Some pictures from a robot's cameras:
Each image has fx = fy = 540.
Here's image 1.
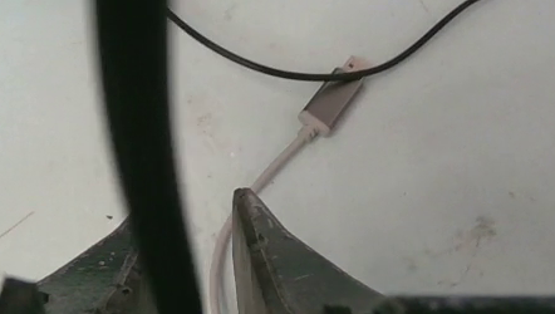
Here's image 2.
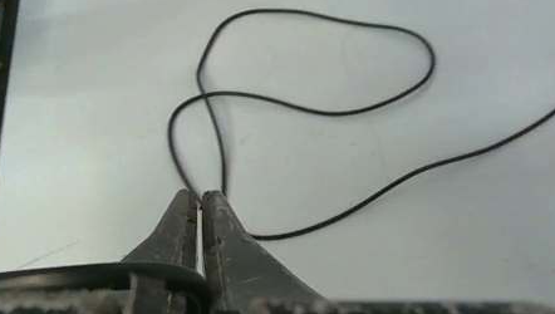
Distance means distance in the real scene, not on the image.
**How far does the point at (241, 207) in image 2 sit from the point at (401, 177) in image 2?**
12.2 centimetres.

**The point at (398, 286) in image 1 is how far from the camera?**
25.2 centimetres.

